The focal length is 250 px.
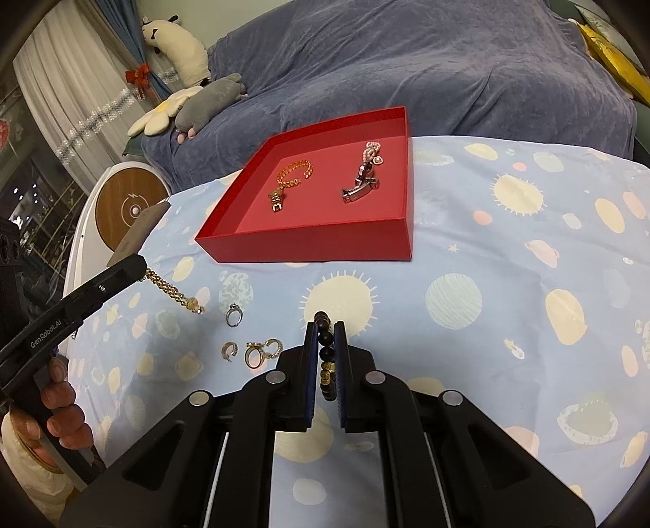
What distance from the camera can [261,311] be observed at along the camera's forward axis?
23.4 cm

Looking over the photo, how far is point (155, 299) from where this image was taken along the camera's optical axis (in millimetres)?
317

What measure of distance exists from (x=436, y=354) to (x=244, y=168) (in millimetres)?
347

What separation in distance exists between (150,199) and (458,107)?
53.77 inches

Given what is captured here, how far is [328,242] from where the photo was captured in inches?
8.40

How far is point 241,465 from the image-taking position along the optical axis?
41 millimetres

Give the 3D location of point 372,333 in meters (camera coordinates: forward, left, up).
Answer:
(0.184, -0.036, -0.054)

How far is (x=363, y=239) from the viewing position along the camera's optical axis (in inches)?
7.84

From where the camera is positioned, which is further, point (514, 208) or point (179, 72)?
point (179, 72)

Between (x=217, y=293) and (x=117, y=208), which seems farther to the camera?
(x=117, y=208)

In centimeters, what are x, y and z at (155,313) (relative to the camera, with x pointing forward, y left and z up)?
(29.6, 24.5, -7.2)

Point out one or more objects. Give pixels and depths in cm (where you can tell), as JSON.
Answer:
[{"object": "gold chain bracelet", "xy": [175, 293]}, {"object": "silver ring", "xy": [235, 315]}, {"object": "blue planet-print cloth", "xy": [527, 284], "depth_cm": 15.2}, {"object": "dark bead bracelet", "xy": [325, 349]}]

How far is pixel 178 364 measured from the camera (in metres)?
0.229

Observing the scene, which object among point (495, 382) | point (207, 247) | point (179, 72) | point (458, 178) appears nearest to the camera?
point (495, 382)

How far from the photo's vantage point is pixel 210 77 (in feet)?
4.077

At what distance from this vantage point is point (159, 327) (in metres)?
0.276

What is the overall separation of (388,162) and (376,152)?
3.0 centimetres

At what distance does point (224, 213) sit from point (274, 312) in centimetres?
16.9
